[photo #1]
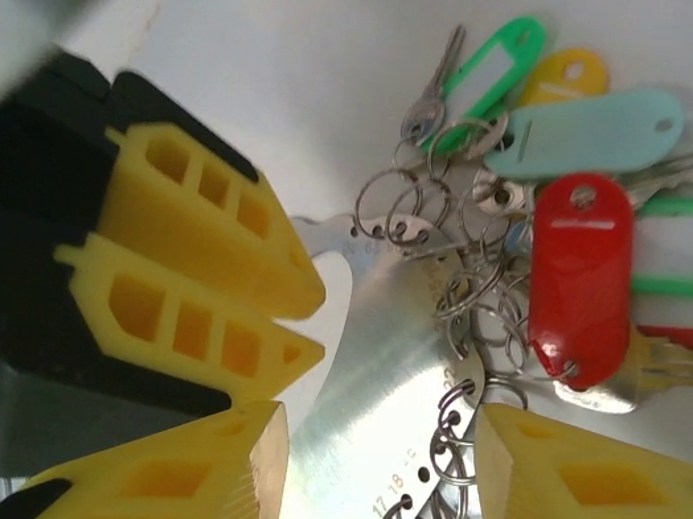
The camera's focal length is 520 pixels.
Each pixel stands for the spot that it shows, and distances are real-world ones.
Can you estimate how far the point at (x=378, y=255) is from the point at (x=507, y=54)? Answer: Approx. 7.3 cm
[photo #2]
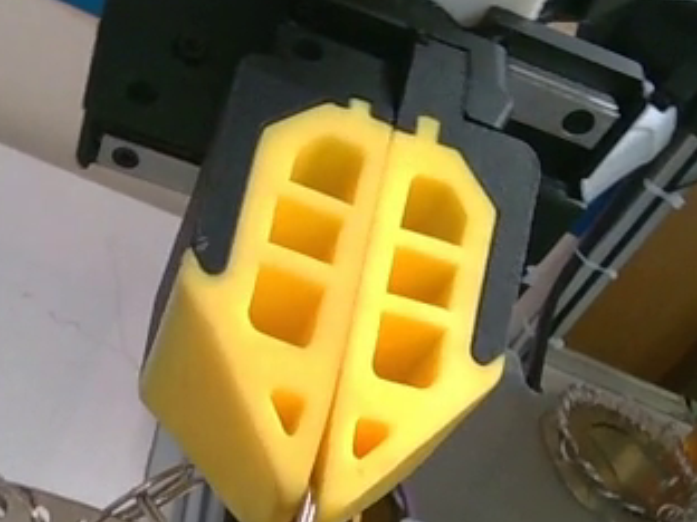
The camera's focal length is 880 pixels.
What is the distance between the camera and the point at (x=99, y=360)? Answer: Approx. 58.8 cm
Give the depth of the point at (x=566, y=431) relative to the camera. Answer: Approx. 78.2 cm
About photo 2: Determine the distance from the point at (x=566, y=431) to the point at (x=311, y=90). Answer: Approx. 69.1 cm
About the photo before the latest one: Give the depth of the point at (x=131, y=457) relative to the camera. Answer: Approx. 7.3 cm
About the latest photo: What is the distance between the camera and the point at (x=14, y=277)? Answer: Approx. 61.2 cm
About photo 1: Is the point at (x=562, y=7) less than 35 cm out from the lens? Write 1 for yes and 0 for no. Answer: 1
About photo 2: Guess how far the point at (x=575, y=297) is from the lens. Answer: Approx. 83.6 cm
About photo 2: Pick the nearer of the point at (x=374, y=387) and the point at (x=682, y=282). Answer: The point at (x=374, y=387)
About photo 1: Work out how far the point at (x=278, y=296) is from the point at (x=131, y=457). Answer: Approx. 6.8 cm
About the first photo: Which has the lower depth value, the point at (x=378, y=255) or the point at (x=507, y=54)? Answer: The point at (x=507, y=54)
